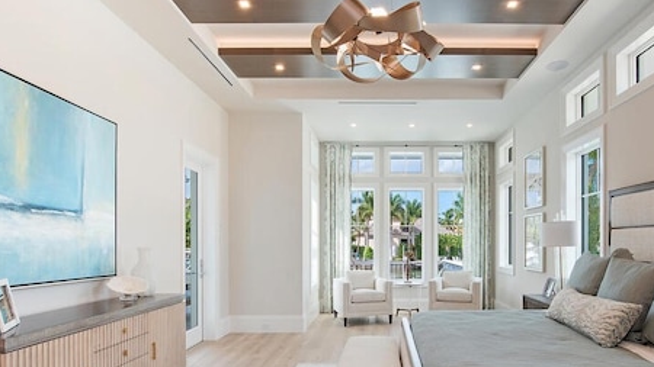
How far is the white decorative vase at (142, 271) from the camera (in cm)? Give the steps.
Opposite edges: (139, 247), (143, 295)
Real size ≈ 38.1 cm
Size in the image = sqrt((143 - 139)^2 + (295 - 247)^2) = 48 px
Focal length ≈ 450 px
Distance from the camera = focal length * real size / size in the image = 450 * 38.1 / 48 = 357.2 cm
